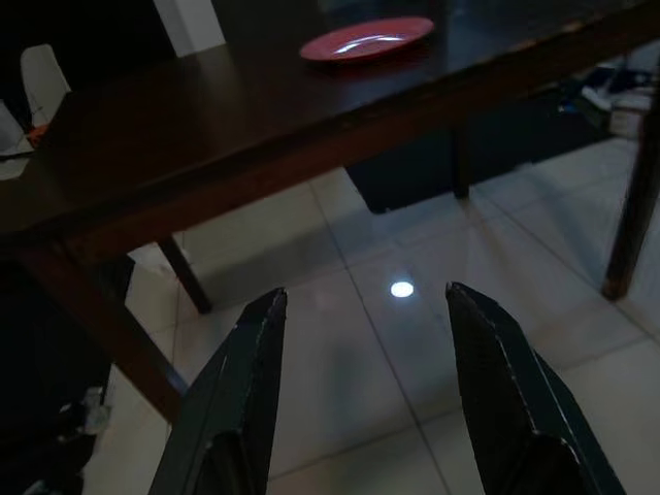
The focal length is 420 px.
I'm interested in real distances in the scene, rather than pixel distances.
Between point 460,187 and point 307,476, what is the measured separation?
0.98 metres

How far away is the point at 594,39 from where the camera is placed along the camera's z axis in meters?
0.50

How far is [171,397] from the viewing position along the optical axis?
1.894 feet

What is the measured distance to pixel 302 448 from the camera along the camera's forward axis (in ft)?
2.82

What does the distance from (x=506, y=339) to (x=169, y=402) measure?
0.60 meters

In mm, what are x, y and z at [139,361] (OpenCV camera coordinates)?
(-245, 145, 527)

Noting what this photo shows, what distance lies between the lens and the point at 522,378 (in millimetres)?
72

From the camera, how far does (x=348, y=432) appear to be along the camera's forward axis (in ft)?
2.83

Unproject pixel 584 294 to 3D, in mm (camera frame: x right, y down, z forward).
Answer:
(579, 111, 975)

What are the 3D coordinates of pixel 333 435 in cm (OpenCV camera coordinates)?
(-0.3, 38.8, 86.3)

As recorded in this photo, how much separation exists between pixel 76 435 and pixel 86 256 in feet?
2.43

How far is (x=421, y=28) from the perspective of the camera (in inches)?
23.01

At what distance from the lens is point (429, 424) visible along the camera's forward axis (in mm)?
835

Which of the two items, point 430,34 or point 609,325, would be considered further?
point 609,325

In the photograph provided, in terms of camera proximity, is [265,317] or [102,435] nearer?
[265,317]

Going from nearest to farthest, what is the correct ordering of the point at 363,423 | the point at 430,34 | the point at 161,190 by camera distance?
the point at 161,190, the point at 430,34, the point at 363,423

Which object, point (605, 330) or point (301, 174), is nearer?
point (301, 174)

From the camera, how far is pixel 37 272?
0.42m

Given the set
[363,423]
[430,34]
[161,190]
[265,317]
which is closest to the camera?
[265,317]

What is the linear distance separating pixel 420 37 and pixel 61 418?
1.05 m

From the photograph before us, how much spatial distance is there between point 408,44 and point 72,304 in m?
0.51

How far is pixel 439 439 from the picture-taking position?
2.654 feet

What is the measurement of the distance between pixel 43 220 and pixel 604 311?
1.04 meters
